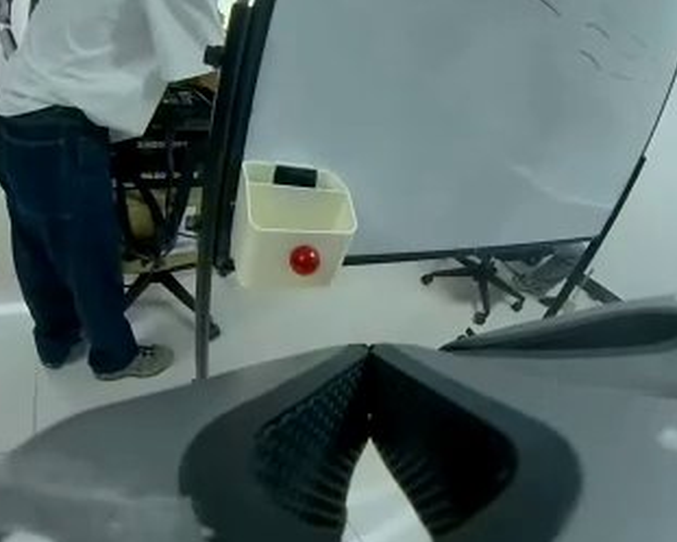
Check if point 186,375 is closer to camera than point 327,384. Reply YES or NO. NO.
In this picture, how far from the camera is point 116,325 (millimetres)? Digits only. 934
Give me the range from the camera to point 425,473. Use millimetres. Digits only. 90
